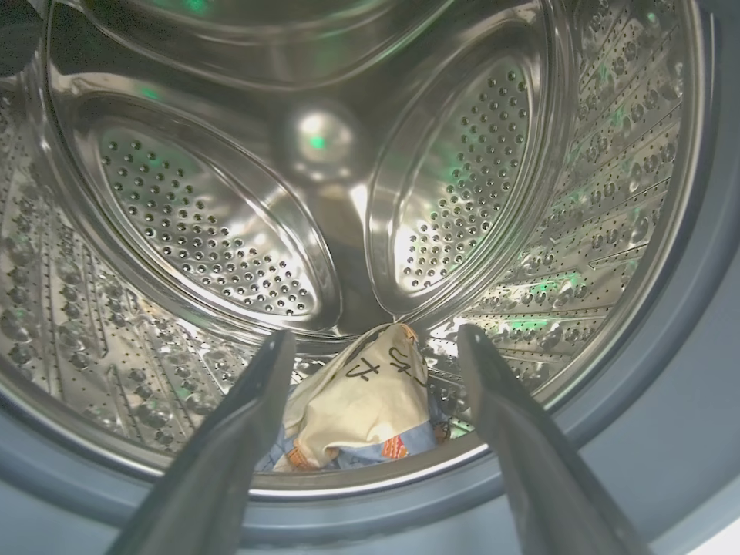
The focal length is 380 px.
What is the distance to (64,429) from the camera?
0.564 ft

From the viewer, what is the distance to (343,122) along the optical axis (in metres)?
0.38

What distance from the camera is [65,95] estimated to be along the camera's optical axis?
0.34m

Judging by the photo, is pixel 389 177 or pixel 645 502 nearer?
pixel 645 502

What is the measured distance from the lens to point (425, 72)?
0.37 metres

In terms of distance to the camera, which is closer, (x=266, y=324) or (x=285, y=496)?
(x=285, y=496)

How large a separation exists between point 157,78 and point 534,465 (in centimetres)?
42.5

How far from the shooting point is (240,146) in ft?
1.26

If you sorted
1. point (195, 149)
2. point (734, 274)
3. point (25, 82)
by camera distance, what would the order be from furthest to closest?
point (195, 149) → point (25, 82) → point (734, 274)

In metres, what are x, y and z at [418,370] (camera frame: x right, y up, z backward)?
(0.044, -0.084, -0.337)

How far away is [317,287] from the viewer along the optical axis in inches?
17.86

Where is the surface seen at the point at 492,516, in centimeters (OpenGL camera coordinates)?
(6.1, -11.9, -17.8)

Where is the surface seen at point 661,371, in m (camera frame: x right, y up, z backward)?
(0.121, -0.039, -0.148)

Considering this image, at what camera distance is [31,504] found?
0.14 metres

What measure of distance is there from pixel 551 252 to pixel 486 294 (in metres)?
0.09

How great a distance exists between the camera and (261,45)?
0.35m

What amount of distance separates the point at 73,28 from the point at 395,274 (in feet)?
1.21

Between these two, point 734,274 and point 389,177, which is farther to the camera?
point 389,177

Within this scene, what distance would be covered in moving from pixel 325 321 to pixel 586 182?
0.32 meters

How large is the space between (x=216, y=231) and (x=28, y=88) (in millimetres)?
185

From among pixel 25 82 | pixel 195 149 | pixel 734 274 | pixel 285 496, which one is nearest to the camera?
pixel 734 274

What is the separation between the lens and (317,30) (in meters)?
0.34

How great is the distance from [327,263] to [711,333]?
14.06 inches
